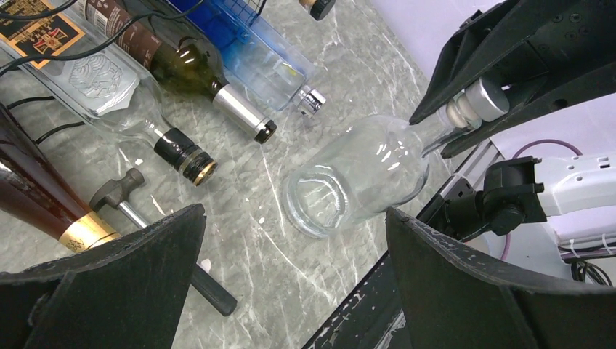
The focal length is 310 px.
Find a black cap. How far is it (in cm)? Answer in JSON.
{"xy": [182, 154], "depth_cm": 27.0}
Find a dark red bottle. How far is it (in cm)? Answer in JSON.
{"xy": [39, 200], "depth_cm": 22.1}
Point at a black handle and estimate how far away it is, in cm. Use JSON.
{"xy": [211, 289], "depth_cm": 29.6}
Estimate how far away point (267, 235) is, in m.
0.356
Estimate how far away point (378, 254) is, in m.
0.425
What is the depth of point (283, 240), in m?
0.363
